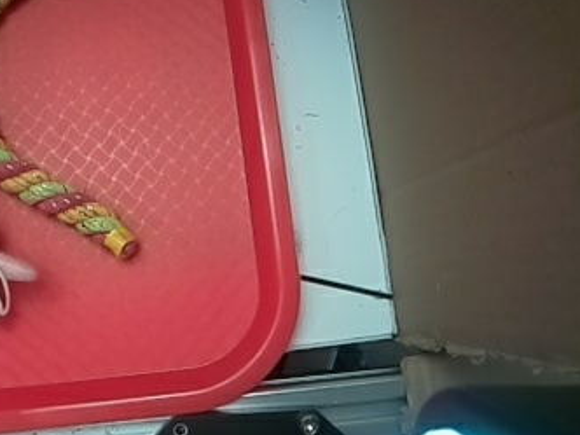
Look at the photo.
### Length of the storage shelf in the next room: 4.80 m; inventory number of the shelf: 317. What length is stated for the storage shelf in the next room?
4.80 m

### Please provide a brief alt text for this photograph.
A multicoloured twisted stick lies on a red tray beside a brown cardboard surface.

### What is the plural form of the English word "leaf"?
The plural form of "leaf" is "leaves".

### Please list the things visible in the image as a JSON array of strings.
["red tray", "multicoloured twisted stick", "partly visible pale pink object", "white surface", "brown cardboard surface", "metal rail", "black part with screws"]

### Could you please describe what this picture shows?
The picture shows a red tray with rounded corners on a white surface, holding a twisted stick in yellow, green and dark red, with a brown cardboard surface to the right.

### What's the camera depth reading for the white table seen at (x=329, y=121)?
30.4 cm

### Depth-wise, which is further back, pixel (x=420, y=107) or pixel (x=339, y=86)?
Pixel (x=339, y=86)

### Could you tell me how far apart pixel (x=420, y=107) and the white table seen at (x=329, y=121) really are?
6.9 cm

